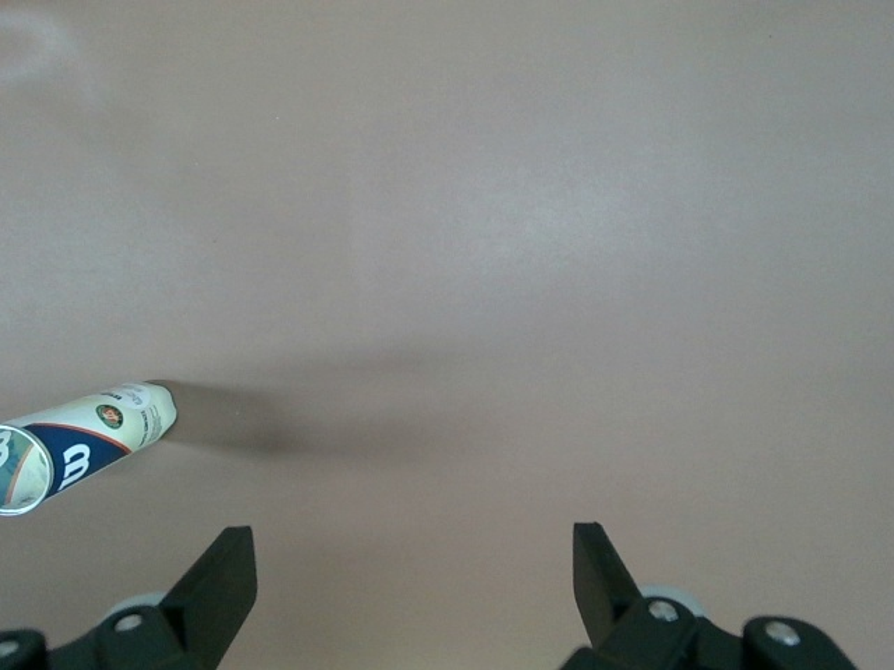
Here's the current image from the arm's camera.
| sideways offset of the can from fingertips | 316mm to the left |
| axial distance tip to the can | 279mm |
